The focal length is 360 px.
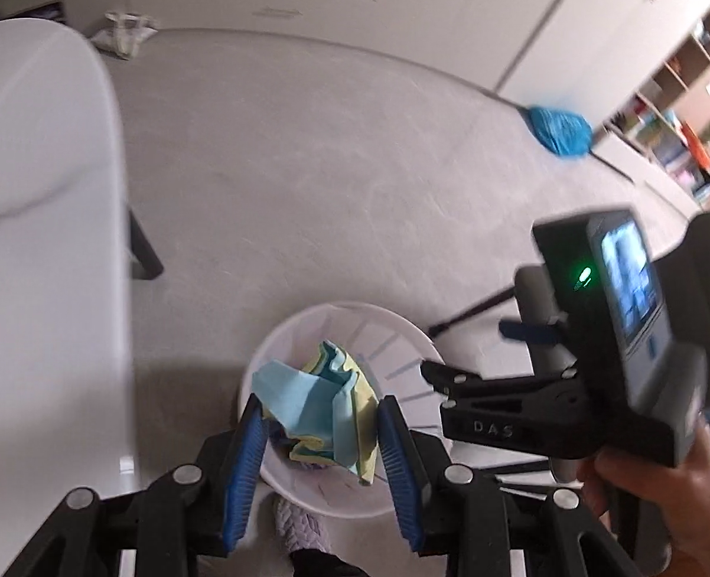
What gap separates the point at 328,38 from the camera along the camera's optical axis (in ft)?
4.908

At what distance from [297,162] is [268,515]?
107.0 cm

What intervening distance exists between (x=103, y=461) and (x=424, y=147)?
58.22 inches

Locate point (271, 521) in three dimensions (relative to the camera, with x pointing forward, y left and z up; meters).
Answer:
(0.734, 0.193, -0.563)

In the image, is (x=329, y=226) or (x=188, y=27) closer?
(x=329, y=226)

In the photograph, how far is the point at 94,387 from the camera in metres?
0.142

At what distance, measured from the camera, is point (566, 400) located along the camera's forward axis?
0.141m

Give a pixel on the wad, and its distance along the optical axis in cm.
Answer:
(321, 403), 11.9 cm

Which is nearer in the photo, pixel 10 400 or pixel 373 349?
pixel 10 400

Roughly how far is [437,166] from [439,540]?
4.718 feet

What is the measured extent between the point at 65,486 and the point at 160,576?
14.2 centimetres

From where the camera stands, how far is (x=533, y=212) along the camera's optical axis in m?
1.449

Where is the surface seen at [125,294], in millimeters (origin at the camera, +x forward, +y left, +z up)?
(166, 122, -1)

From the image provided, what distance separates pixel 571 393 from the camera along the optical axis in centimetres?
14.2

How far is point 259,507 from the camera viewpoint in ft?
2.430

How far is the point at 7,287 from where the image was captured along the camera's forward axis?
0.462 ft

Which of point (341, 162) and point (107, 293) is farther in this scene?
point (341, 162)

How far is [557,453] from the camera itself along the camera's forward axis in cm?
13.5
